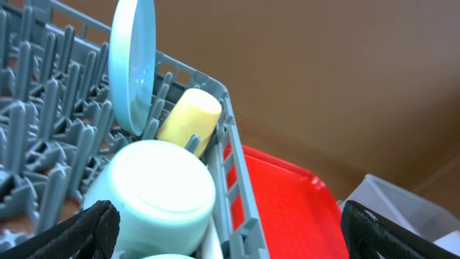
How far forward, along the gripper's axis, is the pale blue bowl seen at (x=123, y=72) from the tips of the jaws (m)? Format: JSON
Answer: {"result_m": 0.151}
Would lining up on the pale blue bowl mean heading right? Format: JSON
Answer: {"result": false}
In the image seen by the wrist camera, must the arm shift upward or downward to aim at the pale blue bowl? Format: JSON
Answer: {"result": "up"}
